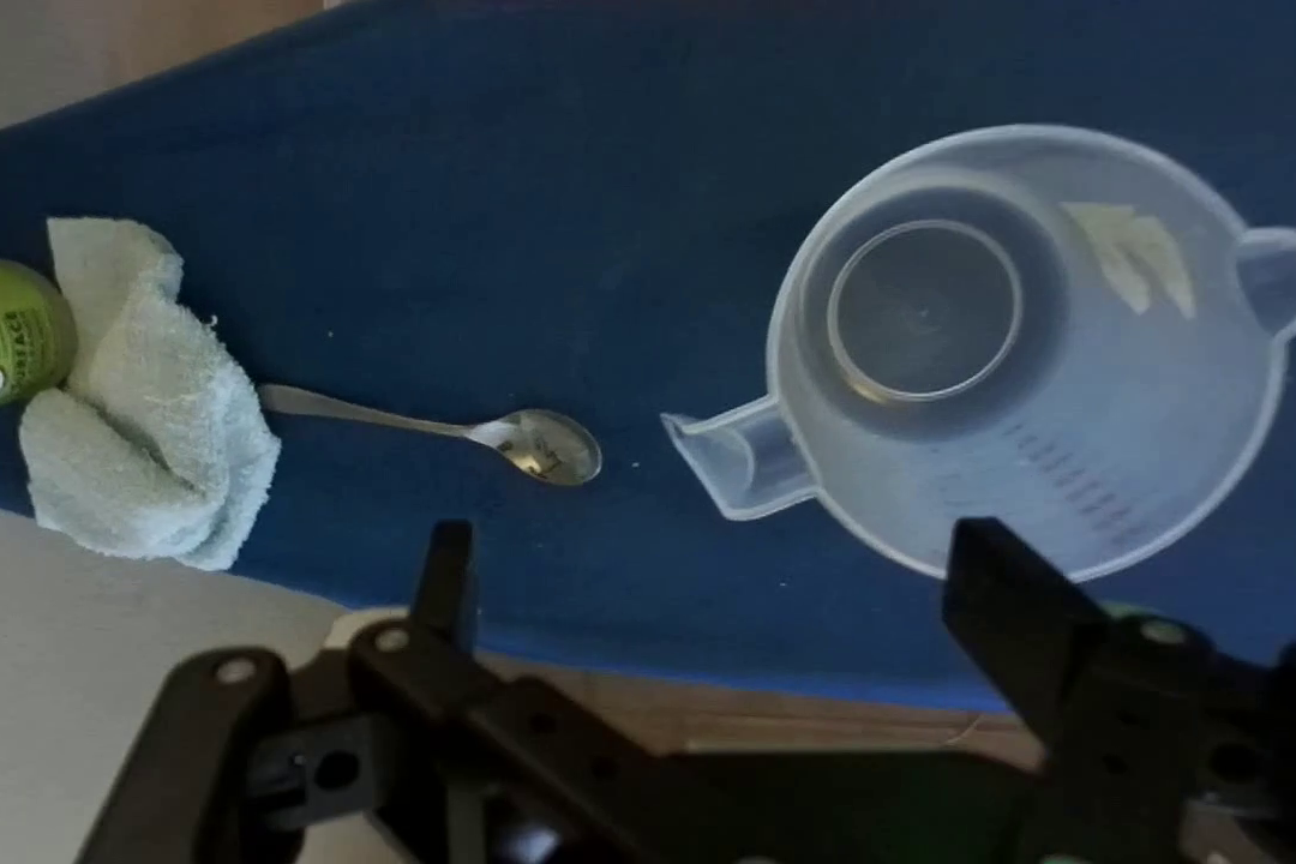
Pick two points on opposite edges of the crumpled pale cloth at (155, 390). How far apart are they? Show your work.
True span ≈ 14.8 cm
Opposite edges: (132, 558), (175, 250)
Span in pixels = √((175 − 132)² + (558 − 250)²) = 311 px
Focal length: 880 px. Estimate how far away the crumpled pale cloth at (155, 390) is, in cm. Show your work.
Depth = focal length × true span / span in pixels = 880 × 14.8 / 311 = 41.9 cm
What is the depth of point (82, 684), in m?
0.739
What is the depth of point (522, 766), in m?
0.085
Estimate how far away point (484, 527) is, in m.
0.429
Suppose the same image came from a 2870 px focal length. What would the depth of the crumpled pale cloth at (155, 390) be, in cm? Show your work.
Depth = focal length × true span / span in pixels = 2870 × 14.8 / 311 = 136.6 cm
